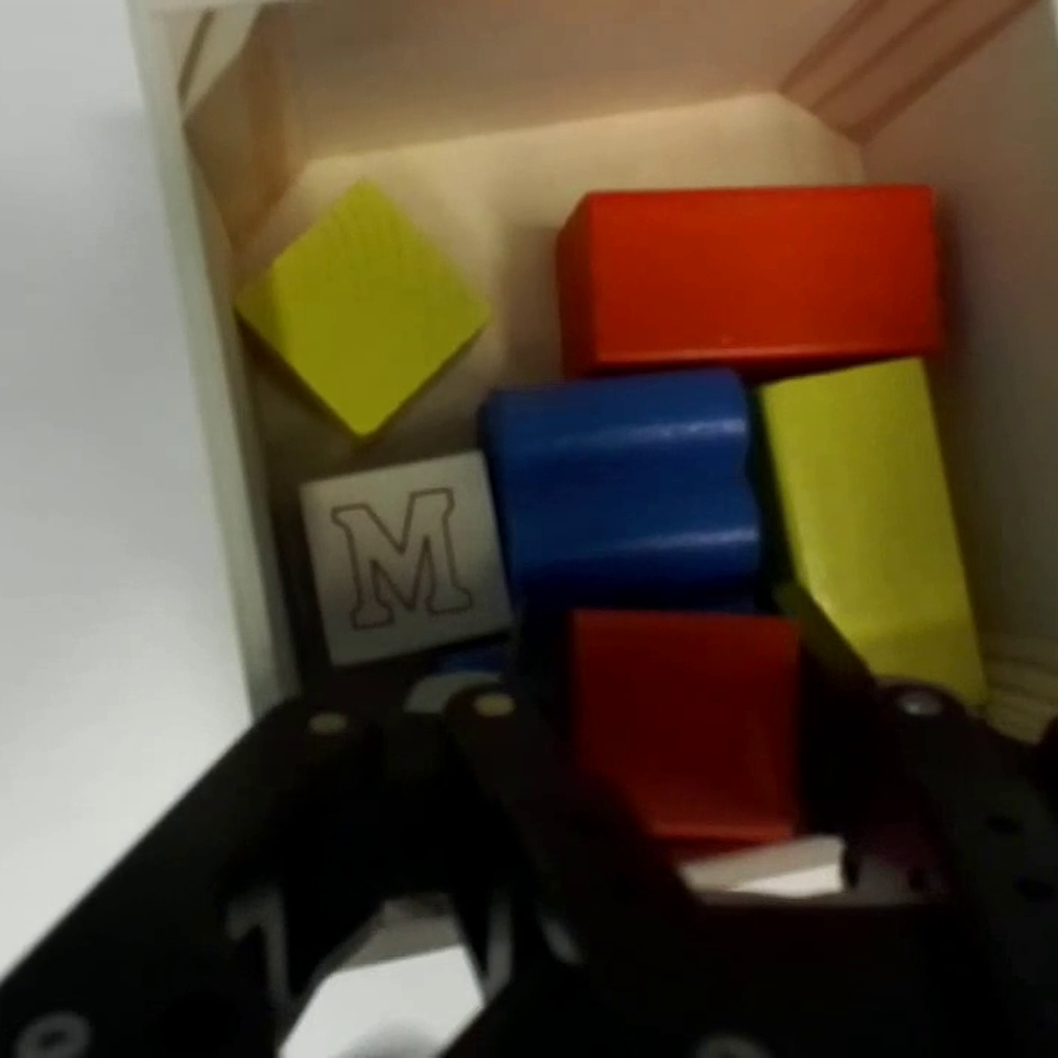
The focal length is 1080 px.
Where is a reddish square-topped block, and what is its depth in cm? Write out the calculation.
Position in the image: (764, 281)
Edges: (747, 190), (752, 377)
Size in pixels = √((752 − 747)² + (377 − 190)²) = 187 px
True size ≈ 3.1 cm
Distance = focal length × true size / size in pixels = 1080 × 3.1 / 187 = 17.9 cm
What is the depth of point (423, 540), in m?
0.177
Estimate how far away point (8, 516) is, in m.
0.198
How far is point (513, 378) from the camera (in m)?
0.203
